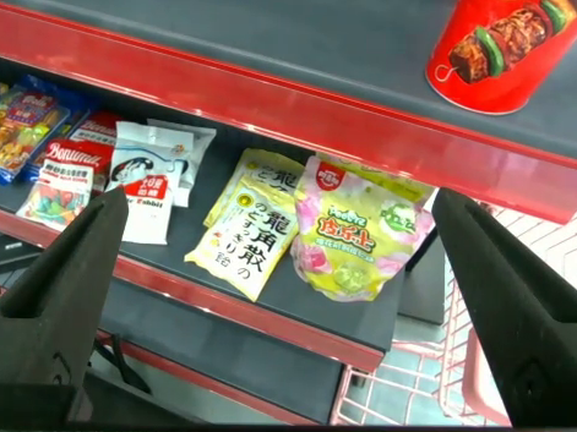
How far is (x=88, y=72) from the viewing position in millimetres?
277

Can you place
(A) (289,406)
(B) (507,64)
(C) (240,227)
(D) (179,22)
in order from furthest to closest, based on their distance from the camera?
1. (A) (289,406)
2. (C) (240,227)
3. (D) (179,22)
4. (B) (507,64)

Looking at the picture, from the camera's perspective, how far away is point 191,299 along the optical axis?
64.1 cm

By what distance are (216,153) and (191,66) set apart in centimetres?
50.7

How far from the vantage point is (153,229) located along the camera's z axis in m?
0.64

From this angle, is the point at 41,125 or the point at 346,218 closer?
the point at 346,218

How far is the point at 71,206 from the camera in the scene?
2.130ft

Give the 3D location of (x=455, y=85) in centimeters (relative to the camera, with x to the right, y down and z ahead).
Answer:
(9.9, -7.8, 25.0)

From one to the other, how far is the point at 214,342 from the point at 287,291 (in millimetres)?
440

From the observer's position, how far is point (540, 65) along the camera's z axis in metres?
0.23

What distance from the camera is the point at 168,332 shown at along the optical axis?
0.98 m

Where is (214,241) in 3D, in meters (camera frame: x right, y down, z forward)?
(-0.118, 0.042, 0.633)

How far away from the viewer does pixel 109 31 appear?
26.7cm

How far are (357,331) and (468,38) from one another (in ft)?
1.54

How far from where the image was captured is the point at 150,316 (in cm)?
99.0

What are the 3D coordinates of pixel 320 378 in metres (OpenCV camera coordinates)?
(0.073, 0.387, 0.961)

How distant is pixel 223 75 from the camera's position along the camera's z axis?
259 mm

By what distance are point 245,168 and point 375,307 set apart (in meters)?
0.33

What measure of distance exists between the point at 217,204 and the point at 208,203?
0.83 inches

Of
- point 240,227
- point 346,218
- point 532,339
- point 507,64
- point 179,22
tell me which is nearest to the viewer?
point 532,339

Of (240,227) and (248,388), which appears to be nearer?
(240,227)

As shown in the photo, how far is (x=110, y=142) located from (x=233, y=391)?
64.1 centimetres

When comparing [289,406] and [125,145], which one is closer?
[125,145]
